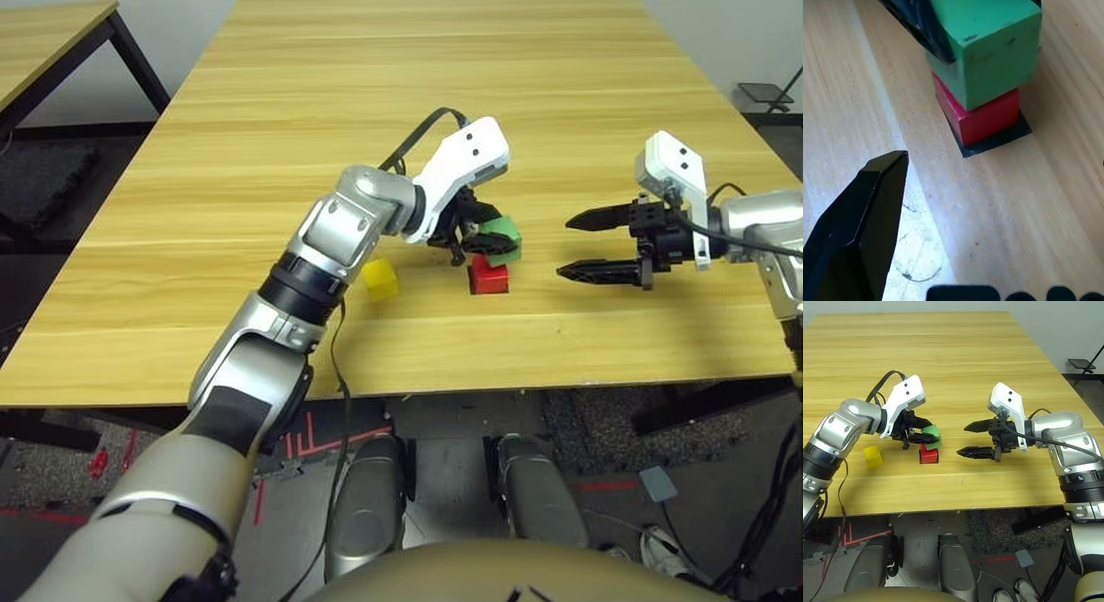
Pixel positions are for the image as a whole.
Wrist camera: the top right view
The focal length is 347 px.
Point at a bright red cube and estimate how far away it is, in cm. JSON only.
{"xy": [984, 118], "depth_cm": 20.8}
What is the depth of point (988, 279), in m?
0.190
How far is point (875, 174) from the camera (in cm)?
10.1
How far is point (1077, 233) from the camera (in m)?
0.197
